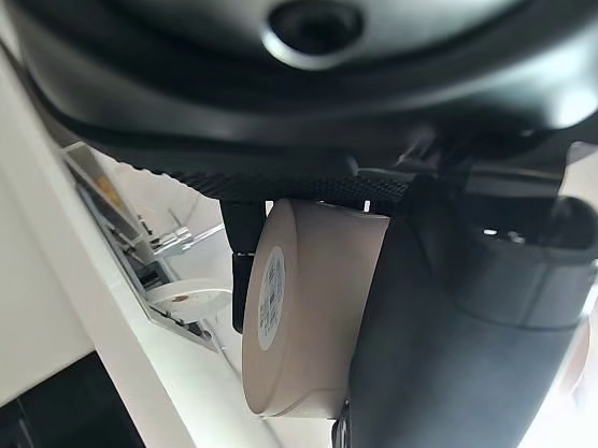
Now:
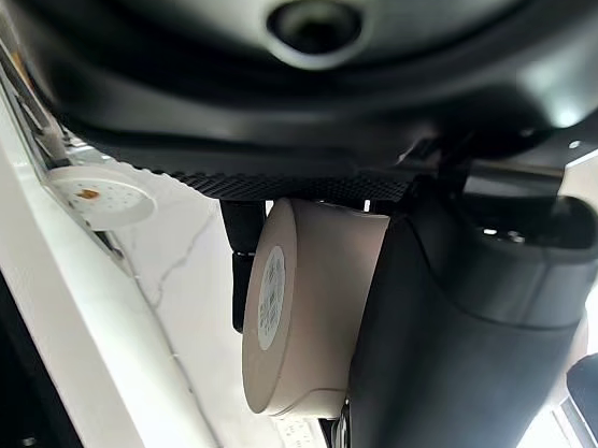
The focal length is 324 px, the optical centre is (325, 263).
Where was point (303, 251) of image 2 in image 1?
moved
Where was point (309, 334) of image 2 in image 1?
moved
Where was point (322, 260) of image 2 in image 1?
moved
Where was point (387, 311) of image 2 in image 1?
on the gripper
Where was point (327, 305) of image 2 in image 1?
moved
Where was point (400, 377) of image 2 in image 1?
on the gripper
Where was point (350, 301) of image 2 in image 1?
moved
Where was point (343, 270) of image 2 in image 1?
moved
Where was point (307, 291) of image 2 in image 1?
moved
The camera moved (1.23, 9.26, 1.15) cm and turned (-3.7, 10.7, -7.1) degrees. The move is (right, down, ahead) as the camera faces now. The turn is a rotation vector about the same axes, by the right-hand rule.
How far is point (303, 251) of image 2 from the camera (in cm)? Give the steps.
Match in image 1: it moved, so can't triangulate
Estimated depth ≈ 8.5 cm
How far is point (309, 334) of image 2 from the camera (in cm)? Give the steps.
Match in image 1: it moved, so can't triangulate
Estimated depth ≈ 8.2 cm
